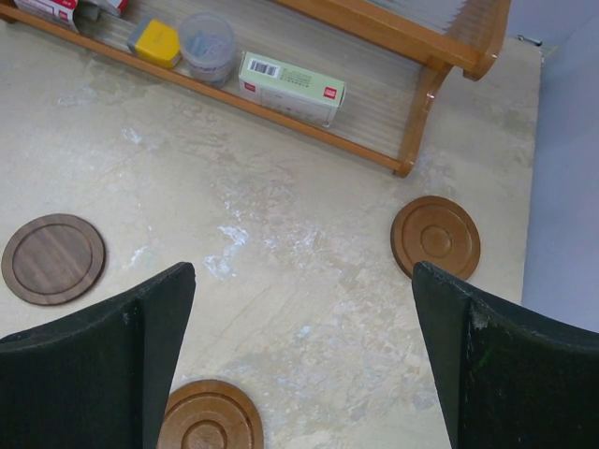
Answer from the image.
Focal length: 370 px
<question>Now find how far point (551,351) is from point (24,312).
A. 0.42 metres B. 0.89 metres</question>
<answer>A</answer>
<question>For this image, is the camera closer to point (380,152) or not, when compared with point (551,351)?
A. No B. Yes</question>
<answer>A</answer>
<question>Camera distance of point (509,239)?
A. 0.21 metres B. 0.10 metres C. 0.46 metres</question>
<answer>C</answer>
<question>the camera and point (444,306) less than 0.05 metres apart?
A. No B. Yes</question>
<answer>A</answer>
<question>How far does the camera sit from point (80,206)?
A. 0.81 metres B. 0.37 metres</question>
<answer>B</answer>
